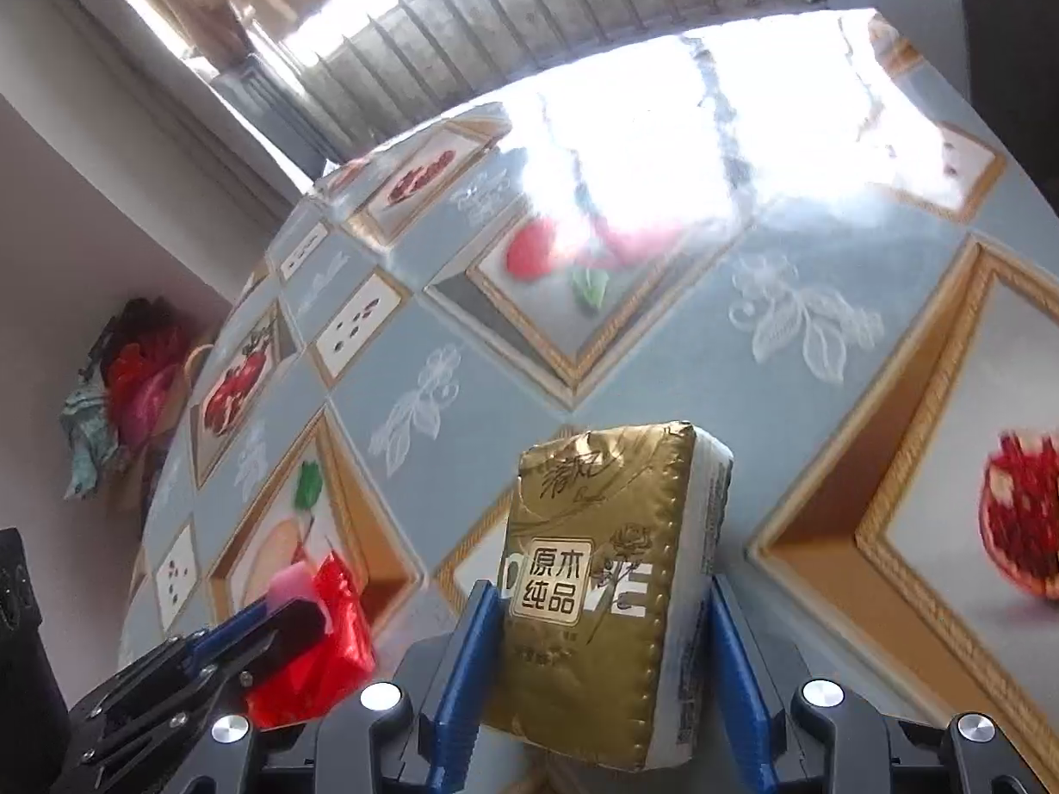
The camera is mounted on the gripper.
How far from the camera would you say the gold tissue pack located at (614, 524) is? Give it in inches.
4.5 inches.
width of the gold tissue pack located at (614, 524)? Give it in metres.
0.048 metres.
